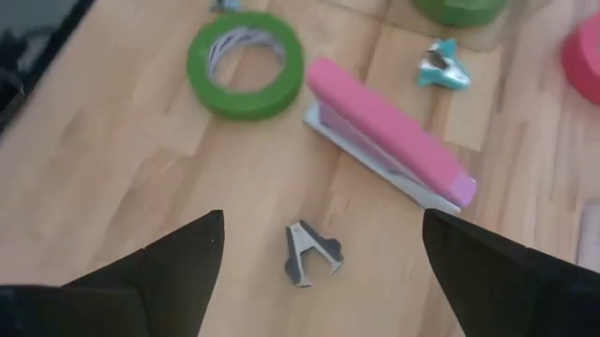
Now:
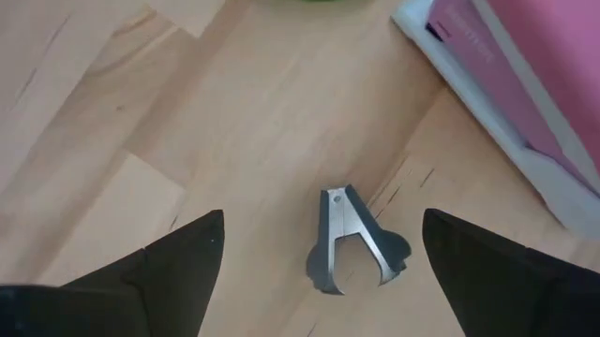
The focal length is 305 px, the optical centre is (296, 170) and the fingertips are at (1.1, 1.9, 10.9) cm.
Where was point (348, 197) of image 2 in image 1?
[302, 227]
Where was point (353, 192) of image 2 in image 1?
[304, 223]
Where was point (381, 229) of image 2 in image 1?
[324, 240]
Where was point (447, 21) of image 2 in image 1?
[331, 117]
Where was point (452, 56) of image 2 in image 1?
[339, 135]
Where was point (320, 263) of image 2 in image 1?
[292, 266]
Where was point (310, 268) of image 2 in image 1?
[287, 270]
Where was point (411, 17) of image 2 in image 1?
[312, 118]
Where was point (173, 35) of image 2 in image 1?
[178, 157]
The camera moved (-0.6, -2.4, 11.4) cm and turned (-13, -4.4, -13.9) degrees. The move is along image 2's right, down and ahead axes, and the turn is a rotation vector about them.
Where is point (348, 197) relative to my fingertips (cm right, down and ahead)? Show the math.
In image 1: (302, 227)
Lens distortion: small
Without the rotation = (302, 227) rotated by (13, 4.4, 13.9) degrees = (320, 160)
Shift in y = 160 − 197 = -37 px
Pixels from centre = 160 − 170 = -10 px
Depth = (focal length × move down − pixels from centre × move ahead) ÷ shift = (305 × (-2.4) − (-10) × 11.4) ÷ (-37) = (-732 − (-114)) ÷ (-37) = -618 ÷ (-37) = 16.7 cm
Right of the camera = (x − centre x) × depth ÷ focal length = (348 − 296) × 16.7 ÷ 305 = 2.8 cm
Down from the camera = (y − centre y) × depth ÷ focal length = (197 − 170) × 16.7 ÷ 305 = 1.5 cm
Offset = (right, down, depth) − fingertips = (2.8, 1.5, 16.7) − (1.1, 1.9, 10.9) = (1.7, -0.4, 5.8) cm
Is that point where the fingertips would close? no
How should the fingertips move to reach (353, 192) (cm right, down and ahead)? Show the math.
In image 1: (304, 223)
Lens distortion: small
Without the rotation = (304, 223) rotated by (13, 4.4, 13.9) degrees = (323, 157)
Shift in y = 157 − 192 = -35 px
Pixels from centre = 157 − 170 = -13 px
Depth = (focal length × move down − pixels from centre × move ahead) ÷ shift = (305 × (-2.4) − (-13) × 11.4) ÷ (-35) = (-732 − (-148.2)) ÷ (-35) = -583.8 ÷ (-35) = 16.7 cm
Right of the camera = (x − centre x) × depth ÷ focal length = (353 − 296) × 16.7 ÷ 305 = 3.1 cm
Down from the camera = (y − centre y) × depth ÷ focal length = (192 − 170) × 16.7 ÷ 305 = 1.2 cm
Offset = (right, down, depth) − fingertips = (3.1, 1.2, 16.7) − (1.1, 1.9, 10.9) = (2.0, -0.7, 5.8) cm
Is that point where the fingertips would close? no
